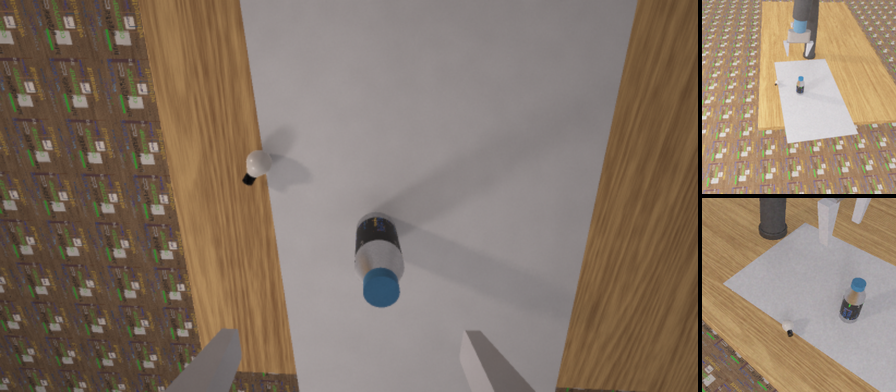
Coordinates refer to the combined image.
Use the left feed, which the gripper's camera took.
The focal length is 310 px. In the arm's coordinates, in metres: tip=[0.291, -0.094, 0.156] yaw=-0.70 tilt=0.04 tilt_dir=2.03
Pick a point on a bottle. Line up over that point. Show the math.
Bottle: pixel (378, 259)
Going straight down, the gripper lands at: (358, 186)
Error right in the image ≈ 0.019 m
Error up in the image ≈ -0.036 m
Image right, in the arm's axes = (cos(yaw), sin(yaw)) = (cos(-0.70), sin(-0.70)) = (0.765, -0.644)
Image up, in the arm's axes = (-sin(yaw), cos(yaw)) = (0.644, 0.765)
Move = error right × image right + error up × image up = 0.019 × (0.765, -0.644) + (-0.036) × (0.644, 0.765) = (-0.009, -0.040) m
Goal = tip + move = (0.291, -0.094) + (-0.009, -0.040) = (0.282, -0.134) m
Distance to move = √((-0.009)² + (-0.040)²) = 0.041 m
Lined up already (within 0.02 m)? 0.041 ≥ 0.02, so no
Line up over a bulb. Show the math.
Bulb: pixel (256, 166)
Going straight down, the gripper lands at: (358, 186)
Error right in the image ≈ -0.104 m
Error up in the image ≈ 0.027 m
Image right, in the arm's axes = (cos(yaw), sin(yaw)) = (cos(-0.70), sin(-0.70)) = (0.765, -0.644)
Image up, in the arm's axes = (-sin(yaw), cos(yaw)) = (0.644, 0.765)
Move = error right × image right + error up × image up = -0.104 × (0.765, -0.644) + 0.027 × (0.644, 0.765) = (-0.062, 0.088) m
Goal = tip + move = (0.291, -0.094) + (-0.062, 0.088) = (0.229, -0.006) m
Distance to move = √((-0.062)² + 0.088²) = 0.108 m
Lined up already (within 0.02 m)? 0.108 ≥ 0.02, so no
